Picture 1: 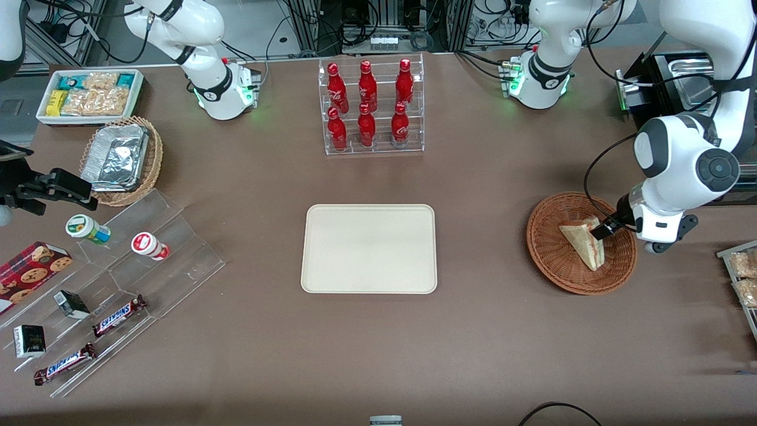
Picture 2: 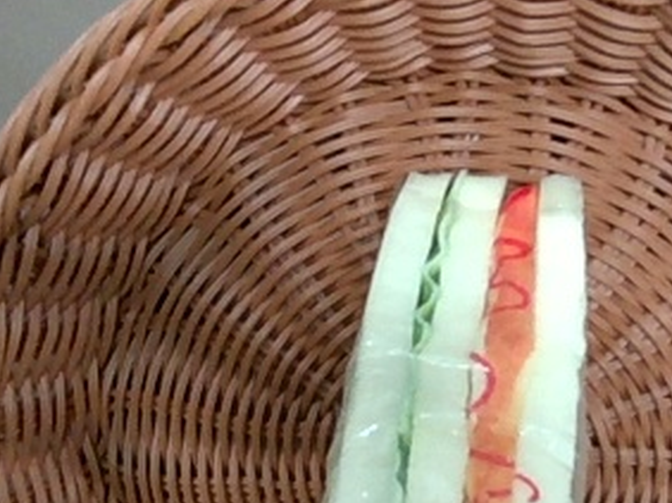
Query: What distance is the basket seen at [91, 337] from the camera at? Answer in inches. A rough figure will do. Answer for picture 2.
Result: 11 inches
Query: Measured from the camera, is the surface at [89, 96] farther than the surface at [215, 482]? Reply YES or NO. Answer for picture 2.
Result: NO
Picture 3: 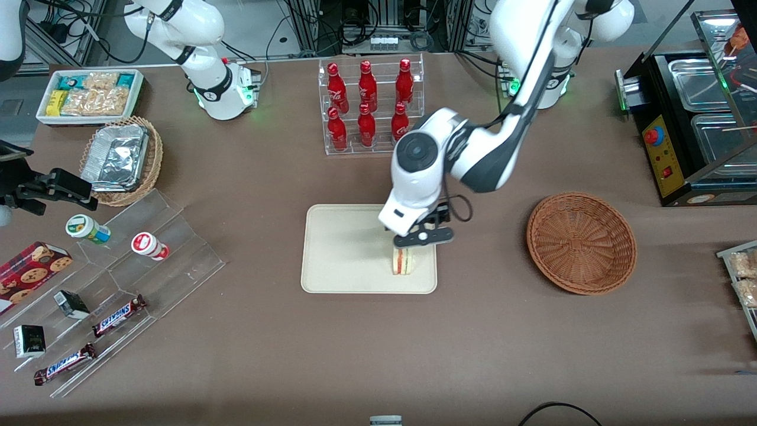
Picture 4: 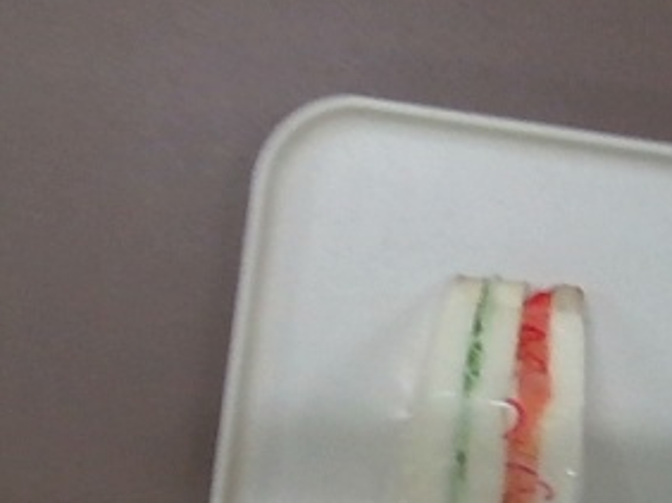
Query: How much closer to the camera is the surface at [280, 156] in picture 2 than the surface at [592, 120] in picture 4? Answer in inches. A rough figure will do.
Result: 3 inches
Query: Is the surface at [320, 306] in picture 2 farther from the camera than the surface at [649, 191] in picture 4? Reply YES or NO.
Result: NO
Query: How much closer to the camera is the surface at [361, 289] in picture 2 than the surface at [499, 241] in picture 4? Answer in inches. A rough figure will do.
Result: 3 inches
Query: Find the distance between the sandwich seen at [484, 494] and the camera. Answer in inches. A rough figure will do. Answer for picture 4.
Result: 11 inches
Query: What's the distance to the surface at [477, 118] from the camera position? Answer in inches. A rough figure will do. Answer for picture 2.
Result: 10 inches
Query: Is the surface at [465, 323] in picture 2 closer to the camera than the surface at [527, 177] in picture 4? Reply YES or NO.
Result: YES
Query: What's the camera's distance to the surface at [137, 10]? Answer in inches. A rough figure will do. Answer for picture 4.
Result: 14 inches
